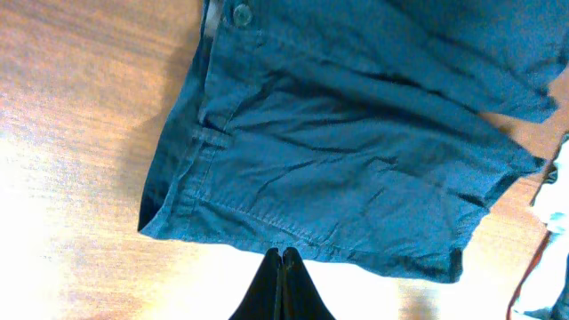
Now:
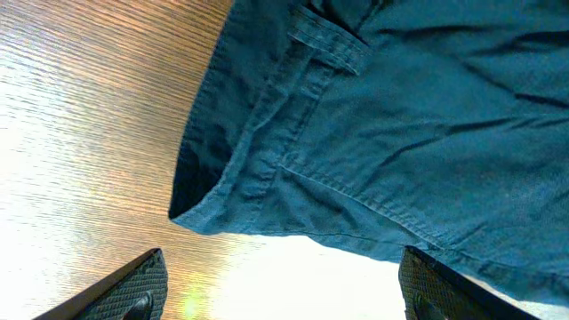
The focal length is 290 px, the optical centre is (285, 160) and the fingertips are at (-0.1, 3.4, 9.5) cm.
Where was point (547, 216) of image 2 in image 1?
[370, 213]
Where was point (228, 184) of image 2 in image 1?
[168, 206]
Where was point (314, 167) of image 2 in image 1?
[218, 197]
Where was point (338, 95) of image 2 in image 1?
[221, 158]
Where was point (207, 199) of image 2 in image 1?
[157, 215]
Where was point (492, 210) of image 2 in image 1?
[332, 212]
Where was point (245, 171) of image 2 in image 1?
[178, 201]
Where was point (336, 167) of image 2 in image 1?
[230, 195]
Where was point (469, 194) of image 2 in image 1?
[313, 203]
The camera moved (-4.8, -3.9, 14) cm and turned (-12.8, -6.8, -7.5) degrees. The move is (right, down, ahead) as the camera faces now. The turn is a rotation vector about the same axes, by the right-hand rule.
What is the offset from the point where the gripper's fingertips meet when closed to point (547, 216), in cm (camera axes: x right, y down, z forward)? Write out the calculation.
In image 1: (370, 213)
Lens distortion: small
With the camera's turn undone = (370, 213) rotated by (12.8, 6.8, 7.5) degrees = (403, 162)
Parallax in x = 403 - 547 = -144 px
Pixels from centre = 403 - 285 = 118 px
Depth = (focal length × move right - pixels from centre × move ahead) / parallax = (290 × (-4.8) - 118 × 14) / (-144) = (-1392 - 1652) / (-144) = -3044 / (-144) = 21.1 cm
Right of the camera ≈ 19.3 cm
Down from the camera ≈ 4.1 cm
From the fingertips = (right, down, depth) - fingertips = (19.3, 4.1, 21.1) - (-0.1, 3.4, 9.5) = (19.4, 0.7, 11.6) cm
Would the fingertips close on that exact spot? no
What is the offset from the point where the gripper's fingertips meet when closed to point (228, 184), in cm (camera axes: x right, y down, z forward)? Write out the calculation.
In image 1: (168, 206)
Lens distortion: small
With the camera's turn undone = (168, 206) rotated by (12.8, 6.8, 7.5) degrees = (206, 128)
Parallax in y = 128 - 184 = -56 px
Pixels from centre = 128 - 160 = -32 px
Depth = (focal length × move down - pixels from centre × move ahead) / parallax = (290 × (-3.9) - (-32) × 14) / (-56) = (-1131 - (-448)) / (-56) = -683 / (-56) = 12.2 cm
Right of the camera = (x - centre x) × depth / focal length = (228 - 285) × 12.2 / 290 = -2.4 cm
Down from the camera = (y - centre y) × depth / focal length = (184 - 160) × 12.2 / 290 = 1.0 cm
From the fingertips = (right, down, depth) - fingertips = (-2.4, 1.0, 12.2) - (-0.1, 3.4, 9.5) = (-2.3, -2.4, 2.7) cm
Would the fingertips close on that exact spot? no
